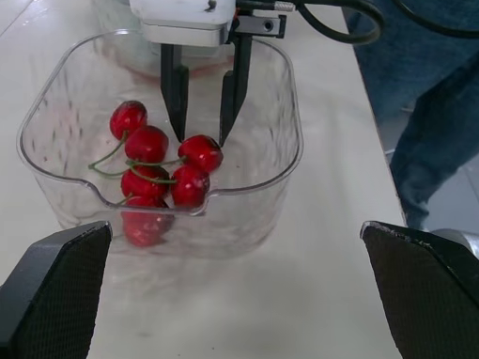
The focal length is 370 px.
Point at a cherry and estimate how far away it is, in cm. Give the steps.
Position in the image: (201, 151)
Endpoints: (183, 142), (222, 161)
Size in the image = √((222 - 183)² + (161 - 142)²) = 43 px
Actual size ≈ 3.1 cm
Depth = focal length · actual size / size in the image = 370 · 3.1 / 43 = 26.7 cm
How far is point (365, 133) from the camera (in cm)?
31.3
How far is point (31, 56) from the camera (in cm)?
38.3
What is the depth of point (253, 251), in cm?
23.6
